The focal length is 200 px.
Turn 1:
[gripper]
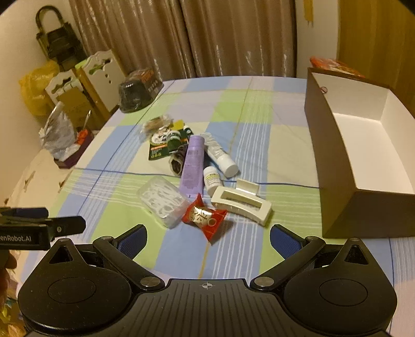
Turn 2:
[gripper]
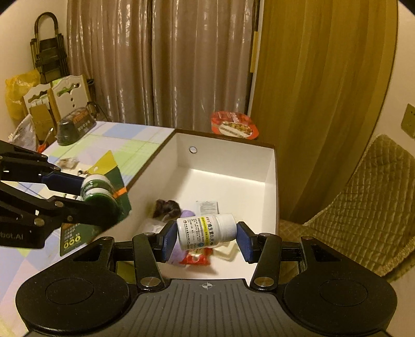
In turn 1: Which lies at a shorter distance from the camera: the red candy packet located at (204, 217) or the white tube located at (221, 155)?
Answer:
red candy packet
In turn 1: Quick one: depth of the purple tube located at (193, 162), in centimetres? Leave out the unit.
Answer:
32.5
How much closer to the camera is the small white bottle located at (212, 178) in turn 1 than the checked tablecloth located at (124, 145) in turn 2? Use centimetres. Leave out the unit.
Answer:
29.5
